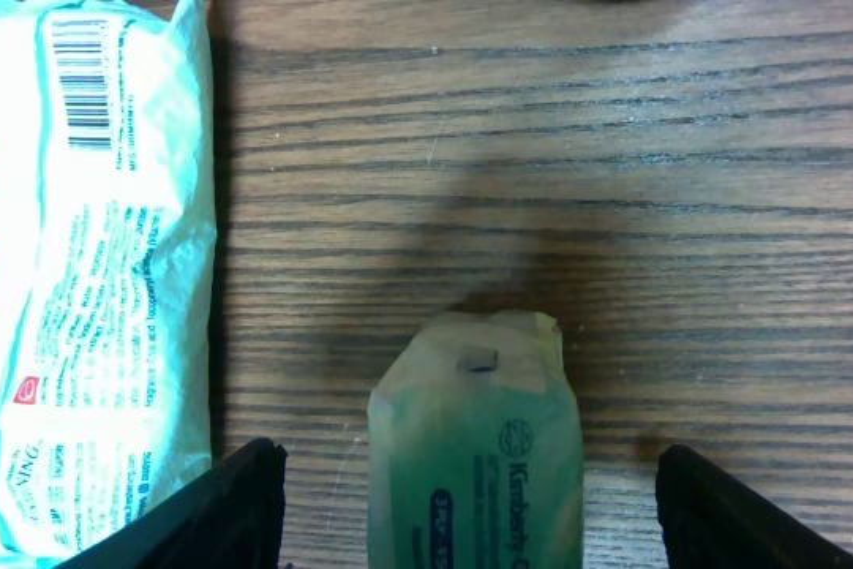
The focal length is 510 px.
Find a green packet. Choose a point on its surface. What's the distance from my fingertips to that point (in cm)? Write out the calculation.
Where the fingertips would meet: at (482, 470), depth ~ 9.5 cm
Green packet: at (476, 437), depth ~ 5.9 cm
Ahead = object depth - fingertip depth = 5.9 - 9.5 = -3.6 cm
Right of the fingertips ~ -0.1 cm
Down from the fingertips ~ -1.7 cm
Total distance = sqrt(ahead**2 + right**2 + down**2) = sqrt((-3.6)**2 + (-0.1)**2 + (-1.7)**2) = 4.0 cm
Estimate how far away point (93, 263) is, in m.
0.097
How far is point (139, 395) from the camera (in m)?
0.096
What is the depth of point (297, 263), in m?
0.114
